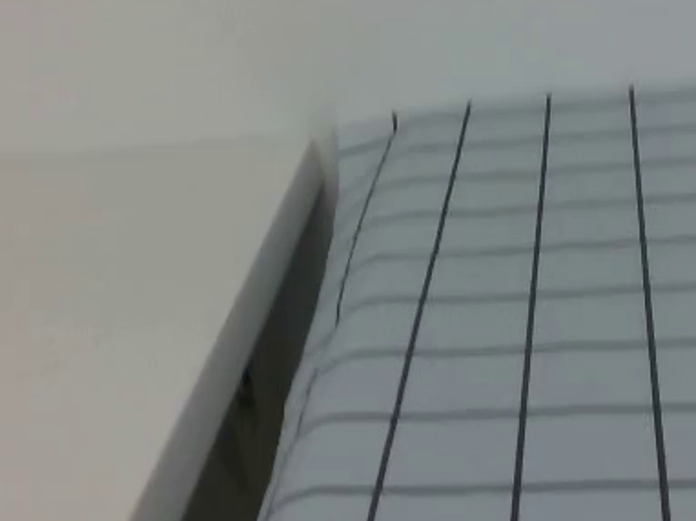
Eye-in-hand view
In this picture, how far from the camera is point (569,516) (millimeters)? No need to be exact.

Measured from the camera, point (569,516) is 361mm away.

Could you work out the distance between point (232,168) and point (124,141) (millimeters)? No need to be exact.

Taking depth into account, point (232,168) and point (124,141) are 77mm apart.

So how far away from us is point (232,168) in this picture (millimeters)? No need to be exact.

Point (232,168) lies at roughly 680mm from the camera.

What is the distance between the camera and point (124,141) (millimeters)? No need to be exact.

Point (124,141) sits 709mm from the camera.

Along the viewing direction, how far away is point (208,226) (millimeters)? No need to be exact.

The distance between the camera and point (208,226) comes out to 615mm.

Compare the depth of point (66,184) and point (359,259); which is closer to the camera?

Comparing how far point (66,184) and point (359,259) are from the camera, the nearer is point (359,259).

Looking at this photo, what's the depth of point (627,387) (millimeters)? No need to be exact.

The distance from the camera to point (627,387) is 415mm.

